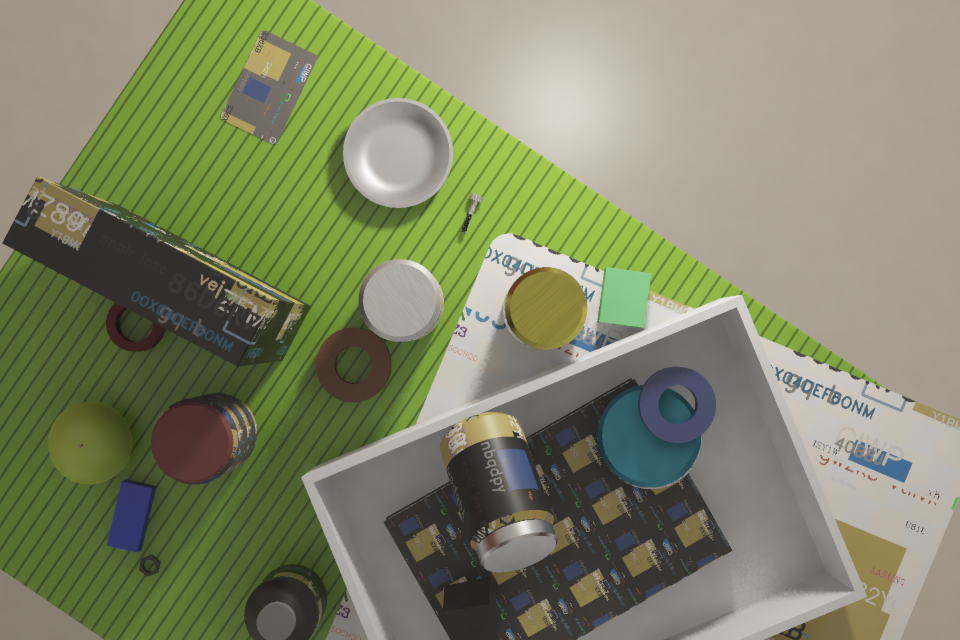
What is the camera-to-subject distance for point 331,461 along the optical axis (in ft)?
4.902

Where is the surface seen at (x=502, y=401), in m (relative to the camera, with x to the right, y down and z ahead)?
(0.018, 0.065, 1.419)

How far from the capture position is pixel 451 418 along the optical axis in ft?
4.657

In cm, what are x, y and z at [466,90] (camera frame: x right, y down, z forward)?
(-1.7, -28.2, 218.7)

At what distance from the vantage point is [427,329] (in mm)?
1422

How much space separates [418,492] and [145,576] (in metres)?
0.247

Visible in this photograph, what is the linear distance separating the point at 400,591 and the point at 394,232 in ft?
1.016

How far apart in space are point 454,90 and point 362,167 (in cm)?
67.3

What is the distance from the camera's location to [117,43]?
2.188 meters

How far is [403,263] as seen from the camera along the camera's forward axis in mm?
1420

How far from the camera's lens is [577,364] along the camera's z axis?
1.420 m

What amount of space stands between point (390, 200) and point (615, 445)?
0.286m

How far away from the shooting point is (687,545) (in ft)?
4.925

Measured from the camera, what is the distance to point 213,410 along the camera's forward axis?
4.569 feet

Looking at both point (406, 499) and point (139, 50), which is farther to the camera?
point (139, 50)

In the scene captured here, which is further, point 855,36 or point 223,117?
point 855,36

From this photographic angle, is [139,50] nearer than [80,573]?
No
